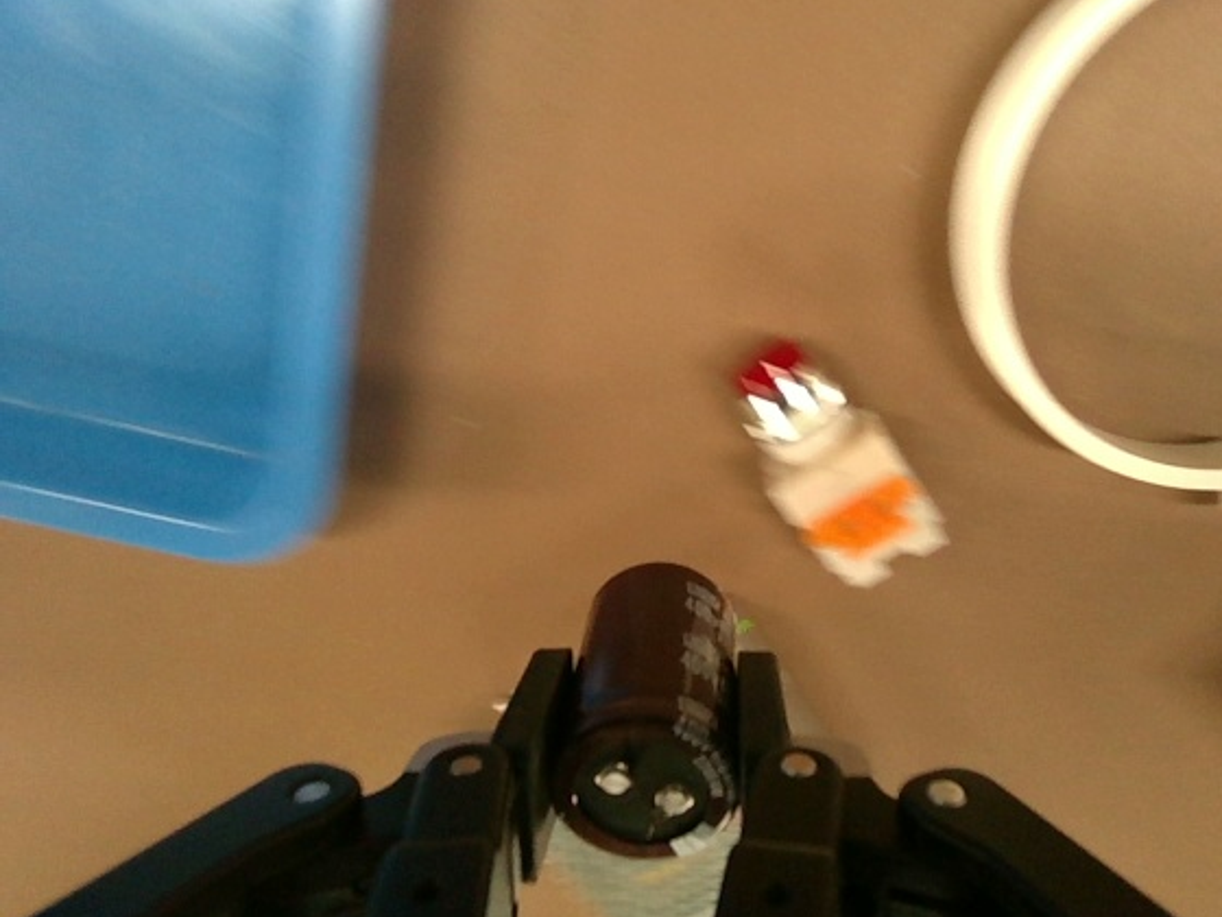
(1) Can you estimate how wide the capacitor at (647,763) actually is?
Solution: 2.5 cm
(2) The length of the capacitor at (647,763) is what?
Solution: 5.0 cm
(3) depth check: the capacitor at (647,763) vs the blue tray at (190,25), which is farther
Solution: the blue tray
